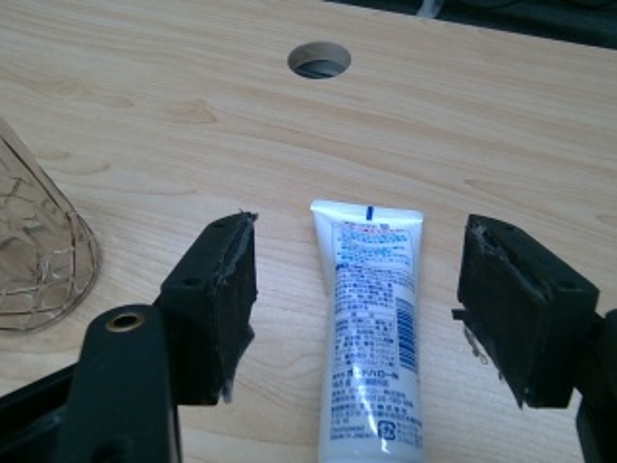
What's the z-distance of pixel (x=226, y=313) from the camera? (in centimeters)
7.7
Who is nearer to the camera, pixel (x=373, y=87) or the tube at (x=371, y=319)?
tube at (x=371, y=319)
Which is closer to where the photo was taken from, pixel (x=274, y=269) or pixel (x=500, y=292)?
pixel (x=500, y=292)
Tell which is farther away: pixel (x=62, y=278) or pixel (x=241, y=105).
pixel (x=241, y=105)
